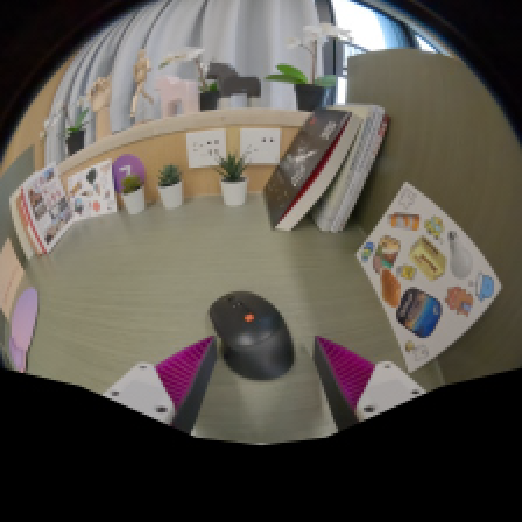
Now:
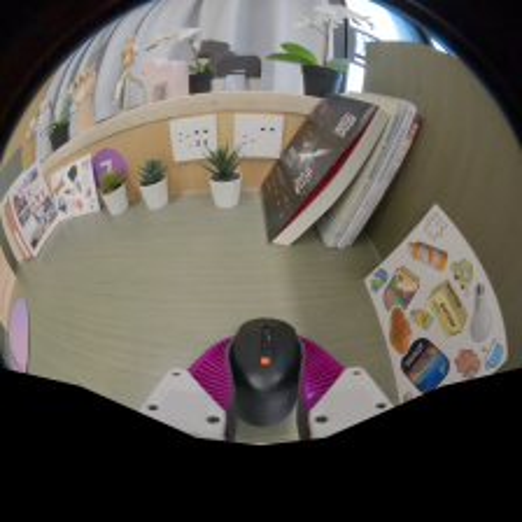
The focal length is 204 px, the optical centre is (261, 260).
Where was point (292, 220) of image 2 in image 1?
[290, 208]
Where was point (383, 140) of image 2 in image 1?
[358, 139]
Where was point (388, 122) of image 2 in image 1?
[361, 123]
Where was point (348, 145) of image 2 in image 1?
[330, 144]
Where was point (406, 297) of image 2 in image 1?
[391, 258]
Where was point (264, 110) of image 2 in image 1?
[264, 124]
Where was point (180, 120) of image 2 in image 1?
[195, 132]
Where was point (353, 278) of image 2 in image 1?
[345, 253]
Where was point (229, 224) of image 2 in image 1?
[238, 218]
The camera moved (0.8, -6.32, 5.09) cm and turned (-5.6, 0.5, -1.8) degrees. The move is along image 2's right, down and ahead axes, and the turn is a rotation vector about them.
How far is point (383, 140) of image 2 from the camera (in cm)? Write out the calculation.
Match in image 1: (358, 139)
Lens distortion: too large to triangulate
Depth: about 17.9 cm
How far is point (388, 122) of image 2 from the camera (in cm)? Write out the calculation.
Match in image 1: (361, 123)
Lens distortion: too large to triangulate
Depth: about 16.1 cm
